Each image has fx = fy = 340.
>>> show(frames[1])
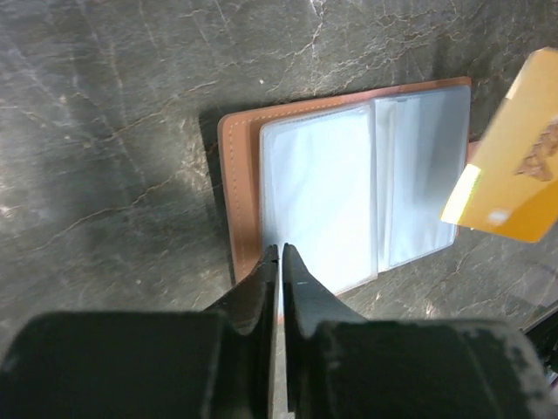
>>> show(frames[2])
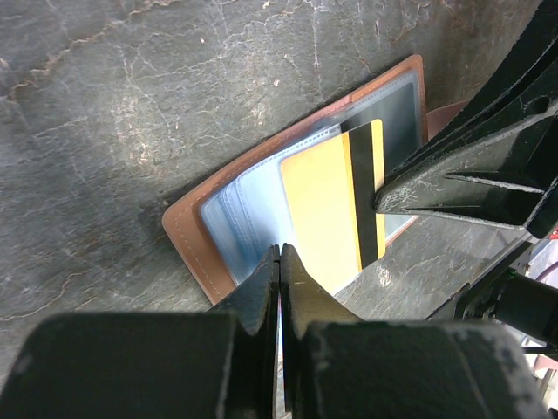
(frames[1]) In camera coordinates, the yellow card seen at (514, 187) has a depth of 0.164 m.
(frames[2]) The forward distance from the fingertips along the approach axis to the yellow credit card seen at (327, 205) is 0.024 m.
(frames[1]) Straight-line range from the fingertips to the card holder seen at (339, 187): 0.043 m.
